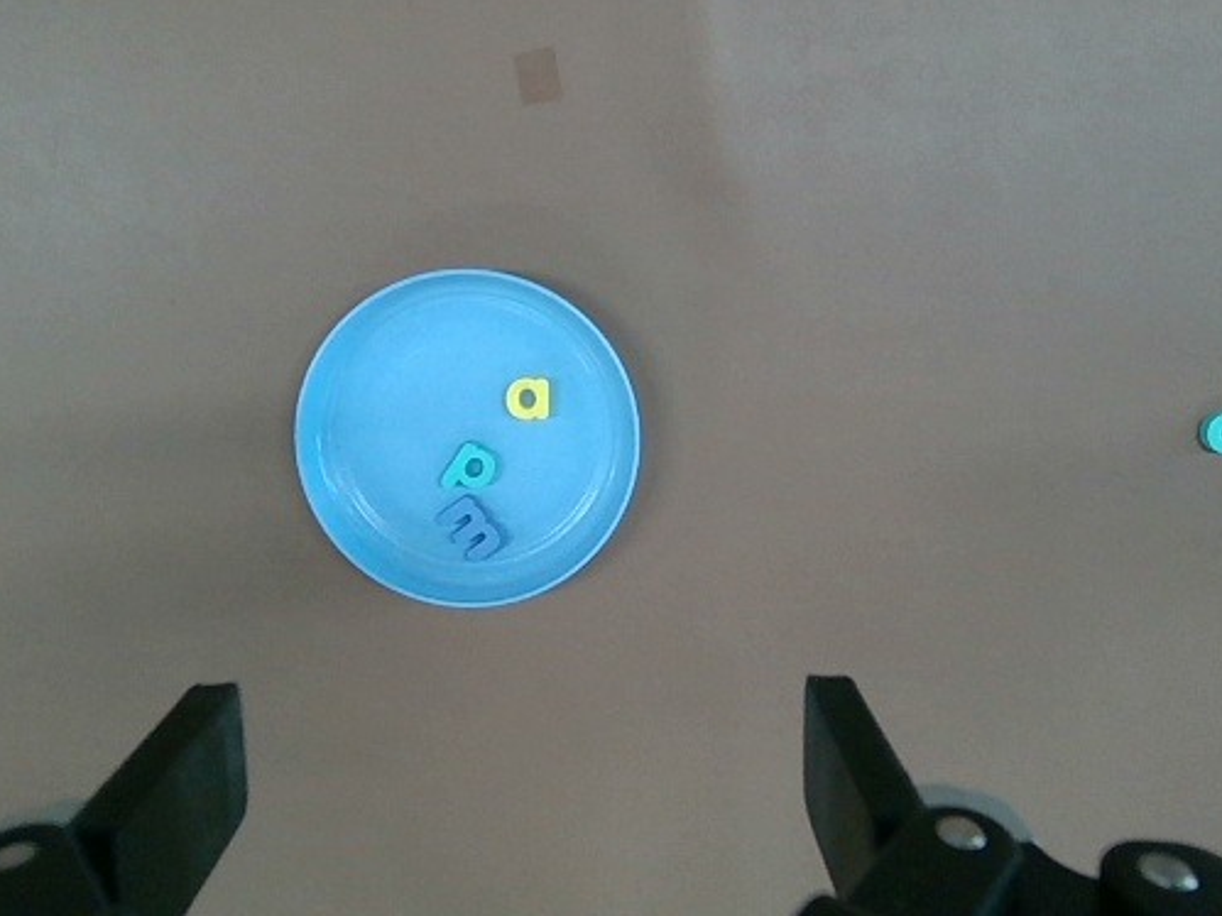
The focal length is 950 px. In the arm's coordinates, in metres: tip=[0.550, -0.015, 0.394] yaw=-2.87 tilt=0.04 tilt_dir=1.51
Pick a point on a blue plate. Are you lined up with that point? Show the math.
Blue plate: at (464, 498)
Where the gripper would land: (580, 360)
Offset right in the picture ~ -0.071 m
Offset up in the picture ~ -0.082 m
Picture right, in the arm's axes = (cos(yaw), sin(yaw)) = (cos(-2.87), sin(-2.87)) = (-0.963, -0.268)
Picture up, in the arm's axes = (-sin(yaw), cos(yaw)) = (0.268, -0.963)
Move = offset right * picture right + offset up * picture up = -0.071 * (-0.963, -0.268) + (-0.082) * (0.268, -0.963) = (0.046, 0.098) m
New position = tip + move = (0.550, -0.015) + (0.046, 0.098) = (0.596, 0.083) m
Length of the move = sqrt(0.046**2 + 0.098**2) = 0.108 m
Lined up (within 0.02 m)? 0.108 >= 0.02, so no
